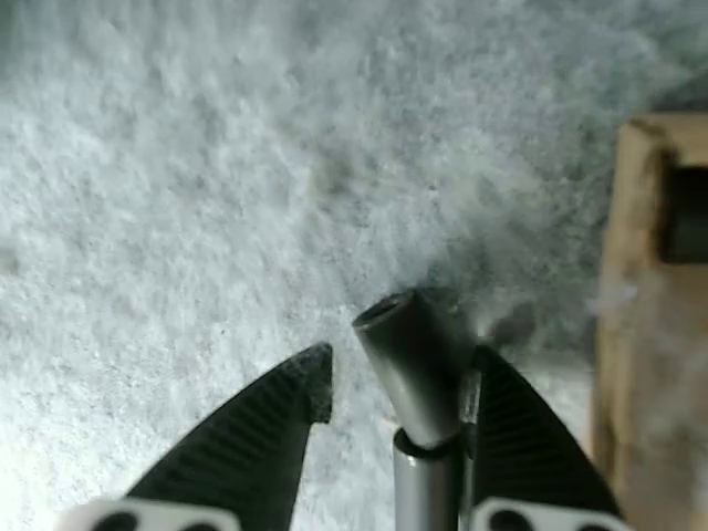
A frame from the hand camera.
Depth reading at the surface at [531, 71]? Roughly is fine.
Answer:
approx. 114 mm
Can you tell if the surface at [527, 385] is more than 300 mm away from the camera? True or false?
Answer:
false
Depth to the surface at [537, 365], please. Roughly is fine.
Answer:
approx. 136 mm
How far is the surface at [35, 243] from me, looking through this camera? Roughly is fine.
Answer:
approx. 173 mm
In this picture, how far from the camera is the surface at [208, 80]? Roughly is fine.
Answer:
approx. 136 mm
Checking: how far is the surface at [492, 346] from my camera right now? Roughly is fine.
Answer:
approx. 137 mm
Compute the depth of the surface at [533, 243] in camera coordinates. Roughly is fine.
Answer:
approx. 127 mm
